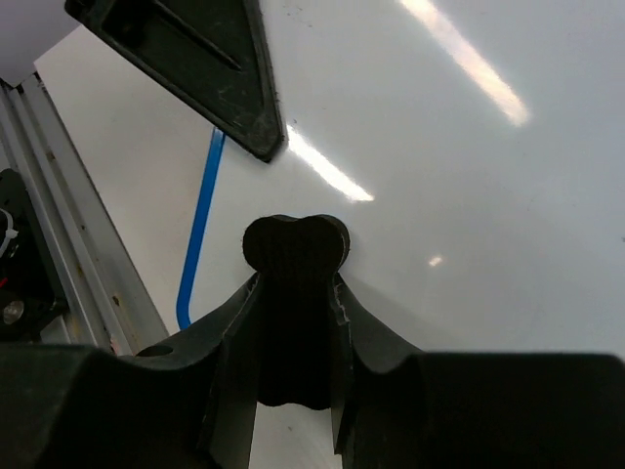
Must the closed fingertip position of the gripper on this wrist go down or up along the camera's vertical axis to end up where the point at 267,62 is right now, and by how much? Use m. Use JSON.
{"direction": "up", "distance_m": 0.087}

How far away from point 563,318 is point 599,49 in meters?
0.184

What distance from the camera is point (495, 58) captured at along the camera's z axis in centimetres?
26.6

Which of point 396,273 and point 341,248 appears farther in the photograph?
point 396,273

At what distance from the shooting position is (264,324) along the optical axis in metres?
0.131

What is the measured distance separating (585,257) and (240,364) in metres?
0.196

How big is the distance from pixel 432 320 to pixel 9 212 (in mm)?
375

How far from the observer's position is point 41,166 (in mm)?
404

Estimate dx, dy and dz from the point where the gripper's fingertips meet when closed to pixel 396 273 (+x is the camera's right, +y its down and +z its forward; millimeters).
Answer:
(56, 3, 76)

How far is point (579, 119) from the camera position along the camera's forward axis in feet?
0.762

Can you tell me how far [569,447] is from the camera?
2.9cm

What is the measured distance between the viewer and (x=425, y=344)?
0.206m

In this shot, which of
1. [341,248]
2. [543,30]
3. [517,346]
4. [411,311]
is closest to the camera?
[341,248]

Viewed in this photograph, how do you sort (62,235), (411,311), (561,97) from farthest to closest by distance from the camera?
(62,235), (561,97), (411,311)

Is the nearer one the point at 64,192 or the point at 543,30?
the point at 543,30

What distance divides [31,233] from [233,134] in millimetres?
286

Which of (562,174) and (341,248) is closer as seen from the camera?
(341,248)

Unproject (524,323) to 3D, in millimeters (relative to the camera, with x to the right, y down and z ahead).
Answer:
(109, 43, 195)

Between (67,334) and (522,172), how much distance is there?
13.40 inches

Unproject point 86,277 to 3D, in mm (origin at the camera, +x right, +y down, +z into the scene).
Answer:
(-187, 30, 314)

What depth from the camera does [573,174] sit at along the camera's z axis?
0.220m

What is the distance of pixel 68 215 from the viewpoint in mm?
357

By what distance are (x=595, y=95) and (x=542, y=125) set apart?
37mm

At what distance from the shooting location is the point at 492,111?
252mm

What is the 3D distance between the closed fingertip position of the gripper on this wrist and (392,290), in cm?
9.1

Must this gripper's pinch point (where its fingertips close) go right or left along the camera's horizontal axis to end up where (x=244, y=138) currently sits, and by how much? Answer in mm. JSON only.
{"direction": "left", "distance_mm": 21}

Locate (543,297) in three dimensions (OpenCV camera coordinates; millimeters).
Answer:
(120, 30, 198)
